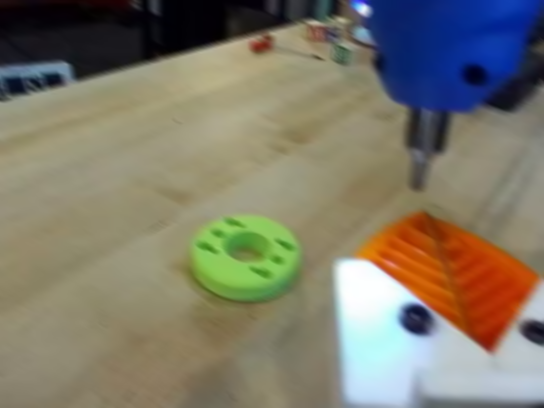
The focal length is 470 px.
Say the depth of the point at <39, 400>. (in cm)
about 29.5 cm
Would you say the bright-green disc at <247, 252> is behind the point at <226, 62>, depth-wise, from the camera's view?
no
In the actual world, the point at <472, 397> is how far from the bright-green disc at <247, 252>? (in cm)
about 33.8 cm
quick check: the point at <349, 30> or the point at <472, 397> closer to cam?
the point at <472, 397>
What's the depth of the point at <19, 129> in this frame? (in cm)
about 54.9 cm
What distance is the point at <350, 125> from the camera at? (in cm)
about 62.9 cm
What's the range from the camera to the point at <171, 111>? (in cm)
about 61.7 cm
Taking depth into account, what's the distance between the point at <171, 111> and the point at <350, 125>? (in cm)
about 23.5 cm
